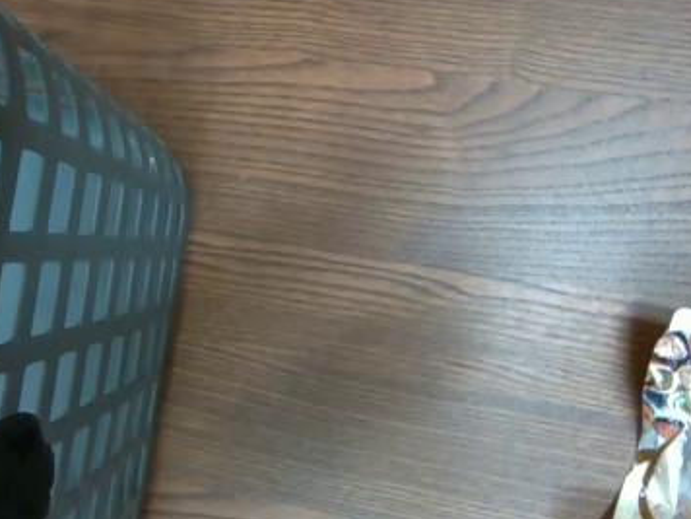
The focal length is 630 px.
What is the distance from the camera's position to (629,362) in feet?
1.245

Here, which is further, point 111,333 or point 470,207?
point 470,207

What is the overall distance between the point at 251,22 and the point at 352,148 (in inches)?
4.31

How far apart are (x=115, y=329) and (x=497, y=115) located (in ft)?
0.836

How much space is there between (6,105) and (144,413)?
0.232 meters

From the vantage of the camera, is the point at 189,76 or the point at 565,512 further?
the point at 189,76

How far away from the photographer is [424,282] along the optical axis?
1.301 ft

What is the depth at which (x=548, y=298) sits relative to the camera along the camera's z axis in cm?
38.6

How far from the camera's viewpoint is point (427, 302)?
39.6 cm

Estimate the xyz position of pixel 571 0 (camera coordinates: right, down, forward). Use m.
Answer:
(0.143, -0.163, 0.385)

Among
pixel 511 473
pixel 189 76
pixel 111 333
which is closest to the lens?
pixel 111 333

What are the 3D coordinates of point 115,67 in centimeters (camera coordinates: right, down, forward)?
(-15.6, -13.1, 42.6)

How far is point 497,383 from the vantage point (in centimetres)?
39.0

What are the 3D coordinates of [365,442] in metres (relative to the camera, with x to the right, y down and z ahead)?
(0.013, 0.114, 0.401)

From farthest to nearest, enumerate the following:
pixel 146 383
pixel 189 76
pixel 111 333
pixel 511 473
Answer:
pixel 189 76, pixel 511 473, pixel 146 383, pixel 111 333

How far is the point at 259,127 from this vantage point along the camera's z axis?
1.351ft

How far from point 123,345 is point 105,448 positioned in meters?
0.049

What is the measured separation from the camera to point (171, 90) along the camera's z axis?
42.0cm

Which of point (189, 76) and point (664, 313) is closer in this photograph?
point (664, 313)

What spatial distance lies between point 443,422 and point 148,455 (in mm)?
187

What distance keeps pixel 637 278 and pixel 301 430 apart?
0.228 metres

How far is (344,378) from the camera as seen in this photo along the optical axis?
1.323 ft

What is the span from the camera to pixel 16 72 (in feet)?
0.620
